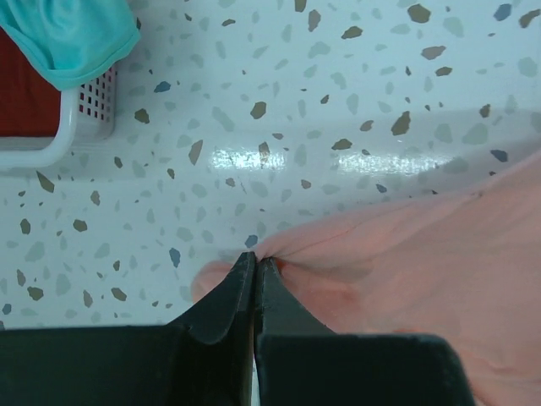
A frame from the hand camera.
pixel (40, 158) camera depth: 265 millimeters
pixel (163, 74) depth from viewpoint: 352 millimeters
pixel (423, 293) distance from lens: 283 millimeters
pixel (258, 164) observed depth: 340 millimeters
